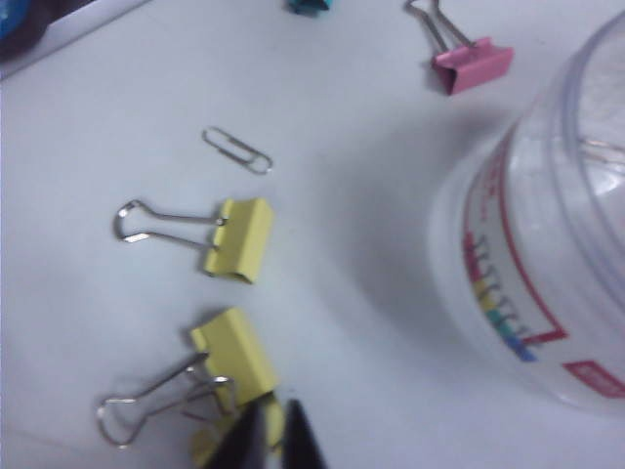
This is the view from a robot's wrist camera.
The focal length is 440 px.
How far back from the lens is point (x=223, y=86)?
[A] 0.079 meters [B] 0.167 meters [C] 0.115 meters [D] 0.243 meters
[B] 0.167 meters
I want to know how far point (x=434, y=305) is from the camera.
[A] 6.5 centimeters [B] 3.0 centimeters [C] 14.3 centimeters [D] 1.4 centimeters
[C] 14.3 centimeters
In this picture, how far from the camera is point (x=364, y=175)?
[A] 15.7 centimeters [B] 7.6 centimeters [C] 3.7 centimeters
[A] 15.7 centimeters
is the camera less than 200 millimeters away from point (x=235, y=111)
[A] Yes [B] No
[A] Yes
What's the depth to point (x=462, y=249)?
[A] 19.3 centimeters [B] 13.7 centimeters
[B] 13.7 centimeters
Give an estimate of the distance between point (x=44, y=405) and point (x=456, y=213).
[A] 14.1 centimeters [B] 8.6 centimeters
[A] 14.1 centimeters
